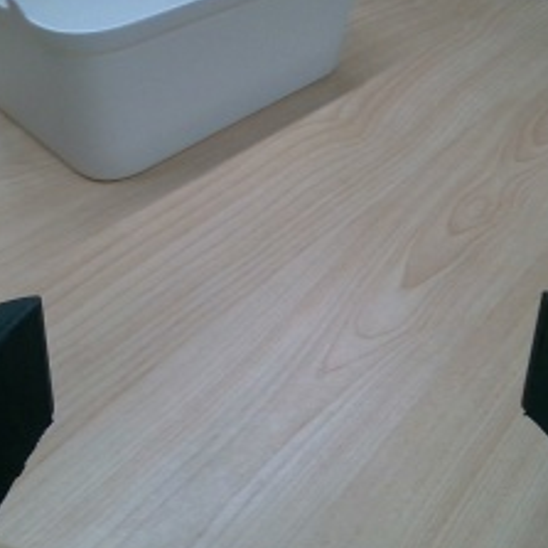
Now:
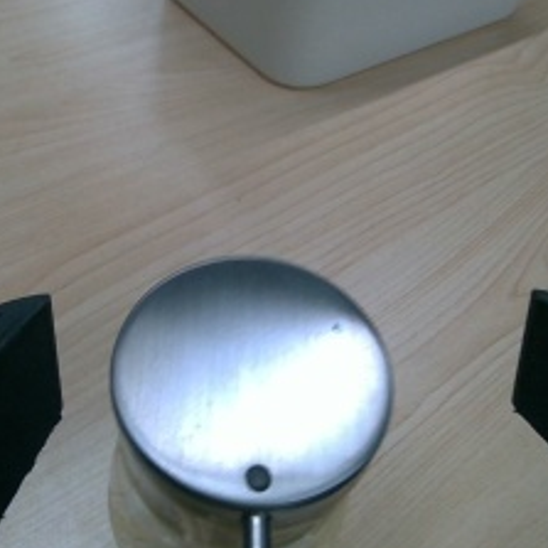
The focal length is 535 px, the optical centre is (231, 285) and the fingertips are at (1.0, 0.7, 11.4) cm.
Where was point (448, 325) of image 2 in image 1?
[252, 419]
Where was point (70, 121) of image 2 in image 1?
out of view
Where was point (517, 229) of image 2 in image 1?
[329, 298]
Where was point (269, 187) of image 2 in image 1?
[74, 295]
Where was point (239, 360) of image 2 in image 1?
out of view
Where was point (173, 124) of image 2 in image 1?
out of view
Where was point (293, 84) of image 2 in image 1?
[106, 178]
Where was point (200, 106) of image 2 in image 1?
[9, 216]
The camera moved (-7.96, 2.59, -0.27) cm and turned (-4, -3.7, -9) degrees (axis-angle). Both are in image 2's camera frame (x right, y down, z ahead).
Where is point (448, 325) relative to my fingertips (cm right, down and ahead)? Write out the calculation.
Match in image 1: (252, 419)
Lens distortion: small
With the camera's turn undone = (252, 419) rotated by (4, 3.7, 9) degrees = (268, 385)
Shift in x = 268 - 448 = -180 px
Pixels from centre = 268 - 231 = 37 px
Depth = (focal length * move right - pixels from centre * move ahead) / shift = (535 * (-7.96) - 37 * (-0.27)) / (-180) = (-4258.6 - (-9.99)) / (-180) = -4248.61 / (-180) = 23.6 cm
Right of the camera = (x - centre x) * depth / focal length = (448 - 231) * 23.6 / 535 = 9.6 cm
Down from the camera = (y - centre y) * depth / focal length = (325 - 285) * 23.6 / 535 = 1.8 cm
Offset = (right, down, depth) - fingertips = (9.6, 1.8, 23.6) - (1.0, 0.7, 11.4) = (8.6, 1.1, 12.2) cm
Between the fingers? no
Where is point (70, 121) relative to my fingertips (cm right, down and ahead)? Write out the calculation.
Match in image 1: out of view, so can't triangulate
Estimated depth ~ 29.4 cm
Right of the camera = (x - centre x) * depth / focal length = (70 - 231) * 29.4 / 535 = -8.8 cm
Down from the camera = (y - centre y) * depth / focal length = (121 - 285) * 29.4 / 535 = -9.0 cm
Offset = (right, down, depth) - fingertips = (-8.8, -9.0, 29.4) - (1.0, 0.7, 11.4) = (-9.8, -9.7, 18.0) cm
Between the fingers? no
